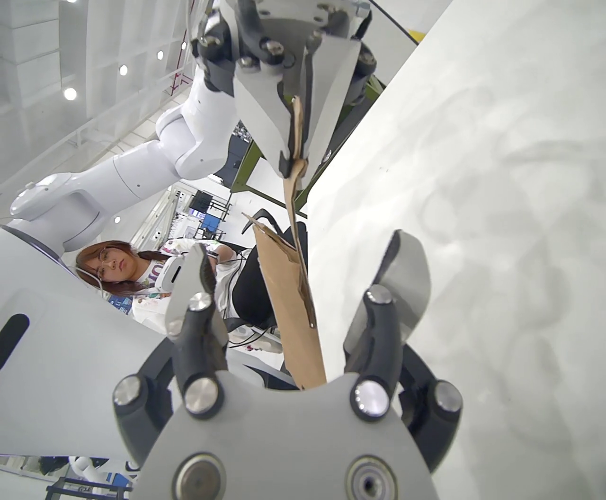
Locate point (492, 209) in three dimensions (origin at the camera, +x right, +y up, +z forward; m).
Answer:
(0.186, 0.023, 0.204)

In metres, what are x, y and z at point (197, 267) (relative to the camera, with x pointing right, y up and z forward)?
(-0.042, -0.014, 0.095)

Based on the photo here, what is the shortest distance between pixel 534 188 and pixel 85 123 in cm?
602.6

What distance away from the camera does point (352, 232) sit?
1.316ft

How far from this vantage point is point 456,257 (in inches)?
8.74

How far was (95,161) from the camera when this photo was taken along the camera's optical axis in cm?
440.8

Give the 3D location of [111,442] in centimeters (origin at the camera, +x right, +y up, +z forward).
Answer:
(-26.9, -30.5, 28.9)

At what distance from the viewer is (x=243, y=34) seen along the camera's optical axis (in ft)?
0.33

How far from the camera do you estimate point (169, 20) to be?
15.008ft

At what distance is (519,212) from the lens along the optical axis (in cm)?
18.2

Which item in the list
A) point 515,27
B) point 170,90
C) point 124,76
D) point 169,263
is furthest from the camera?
point 170,90

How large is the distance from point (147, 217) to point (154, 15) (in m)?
4.10

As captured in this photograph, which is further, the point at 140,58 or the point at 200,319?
the point at 140,58

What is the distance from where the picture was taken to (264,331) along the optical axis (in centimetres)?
86.1

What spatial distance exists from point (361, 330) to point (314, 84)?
99 millimetres

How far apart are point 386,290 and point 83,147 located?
6205 mm

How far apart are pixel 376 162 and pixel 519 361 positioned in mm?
341

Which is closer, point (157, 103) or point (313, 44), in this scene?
point (313, 44)

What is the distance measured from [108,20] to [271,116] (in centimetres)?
575.6

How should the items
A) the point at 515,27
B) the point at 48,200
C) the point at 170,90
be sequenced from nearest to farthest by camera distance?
1. the point at 515,27
2. the point at 48,200
3. the point at 170,90

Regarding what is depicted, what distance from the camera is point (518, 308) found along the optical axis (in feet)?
0.53

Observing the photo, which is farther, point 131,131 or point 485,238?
point 131,131

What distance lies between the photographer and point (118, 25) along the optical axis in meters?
3.60
